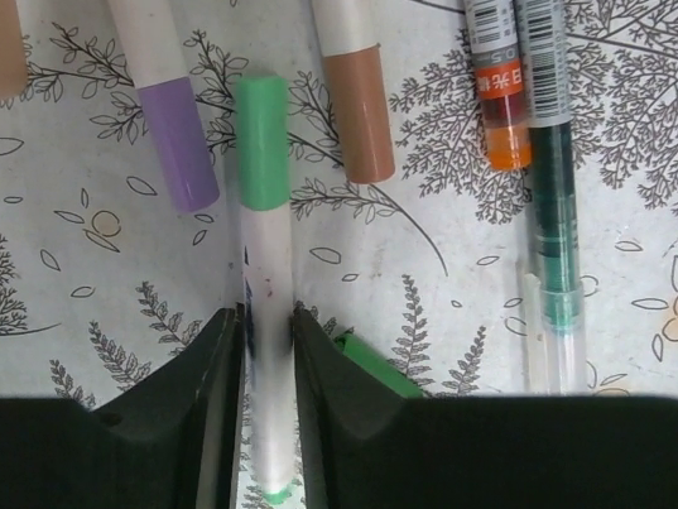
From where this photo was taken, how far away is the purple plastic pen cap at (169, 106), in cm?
The camera is 12.2 cm from the purple plastic pen cap at (169, 106).
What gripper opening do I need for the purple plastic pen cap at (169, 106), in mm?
About 11 mm.
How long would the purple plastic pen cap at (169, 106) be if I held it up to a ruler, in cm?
3.0 cm.
